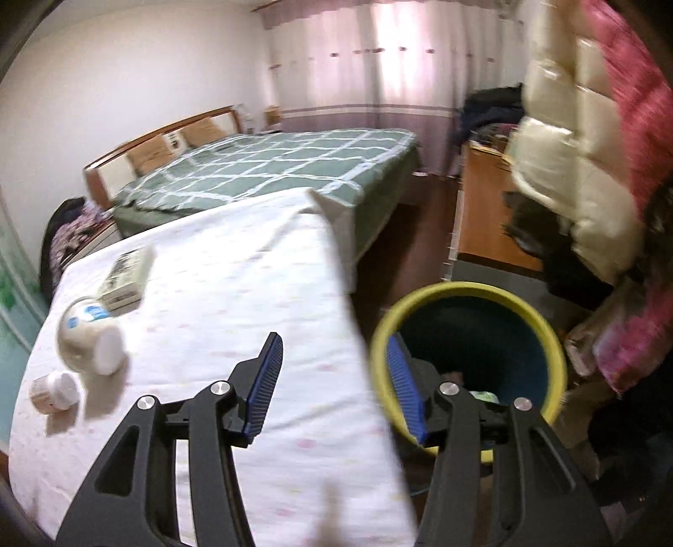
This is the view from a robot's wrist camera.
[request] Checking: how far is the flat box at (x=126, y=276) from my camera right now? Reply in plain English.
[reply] That's 29.5 cm.
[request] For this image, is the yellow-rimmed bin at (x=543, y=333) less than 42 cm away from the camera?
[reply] yes
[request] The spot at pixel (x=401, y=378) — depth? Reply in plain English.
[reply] Approximately 8.9 cm.
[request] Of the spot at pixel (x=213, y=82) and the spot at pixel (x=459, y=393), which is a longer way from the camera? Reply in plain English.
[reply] The spot at pixel (x=213, y=82) sits farther back.
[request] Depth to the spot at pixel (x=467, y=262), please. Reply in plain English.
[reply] Estimated at 59.0 cm.
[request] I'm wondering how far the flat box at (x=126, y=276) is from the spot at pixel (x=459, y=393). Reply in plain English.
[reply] 41.8 cm or so.
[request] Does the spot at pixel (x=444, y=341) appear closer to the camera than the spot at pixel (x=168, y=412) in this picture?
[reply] no
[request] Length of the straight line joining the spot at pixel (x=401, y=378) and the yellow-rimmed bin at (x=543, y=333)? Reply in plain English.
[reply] Estimated: 29.1 cm.
